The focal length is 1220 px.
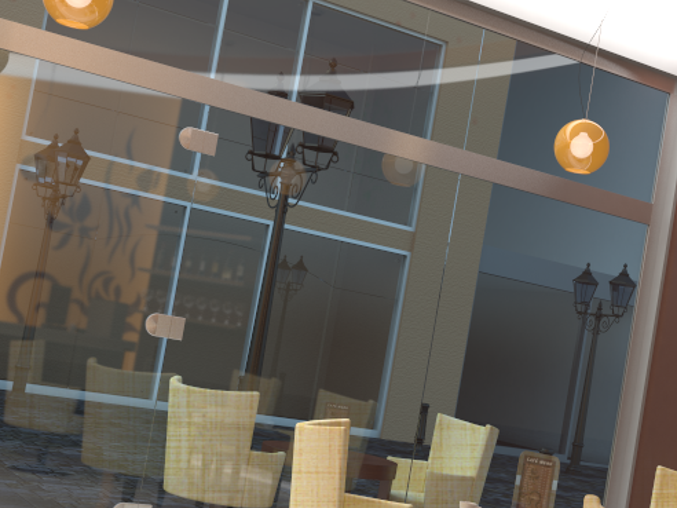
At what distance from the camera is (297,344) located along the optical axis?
6.85 metres

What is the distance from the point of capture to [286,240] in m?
6.81

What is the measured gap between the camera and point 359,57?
7.01m

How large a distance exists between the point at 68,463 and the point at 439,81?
305 centimetres

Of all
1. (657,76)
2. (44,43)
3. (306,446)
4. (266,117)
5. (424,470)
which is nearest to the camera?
(306,446)

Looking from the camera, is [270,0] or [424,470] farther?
[424,470]

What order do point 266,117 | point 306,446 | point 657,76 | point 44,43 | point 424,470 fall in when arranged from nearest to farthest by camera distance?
point 306,446
point 44,43
point 266,117
point 424,470
point 657,76

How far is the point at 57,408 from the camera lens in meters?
6.22

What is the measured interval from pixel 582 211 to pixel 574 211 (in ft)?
0.22

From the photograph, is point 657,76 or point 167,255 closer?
point 167,255

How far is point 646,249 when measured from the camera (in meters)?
8.04

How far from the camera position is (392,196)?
7.13 meters

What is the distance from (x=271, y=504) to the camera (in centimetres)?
678

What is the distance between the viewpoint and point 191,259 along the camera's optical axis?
6.55 meters

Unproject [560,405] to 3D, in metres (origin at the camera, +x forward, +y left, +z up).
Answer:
(7.73, -1.42, -0.97)

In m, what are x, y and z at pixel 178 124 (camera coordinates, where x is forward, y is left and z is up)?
(6.51, 0.84, 0.68)

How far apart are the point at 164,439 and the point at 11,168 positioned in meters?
1.60

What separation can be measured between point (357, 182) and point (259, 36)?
98cm

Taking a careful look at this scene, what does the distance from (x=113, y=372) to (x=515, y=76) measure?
3062mm

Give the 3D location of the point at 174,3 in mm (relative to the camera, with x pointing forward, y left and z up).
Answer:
(6494, 856, 1309)

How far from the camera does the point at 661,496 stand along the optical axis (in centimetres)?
609

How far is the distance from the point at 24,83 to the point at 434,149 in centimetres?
240

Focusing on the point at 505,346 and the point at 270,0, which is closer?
the point at 270,0
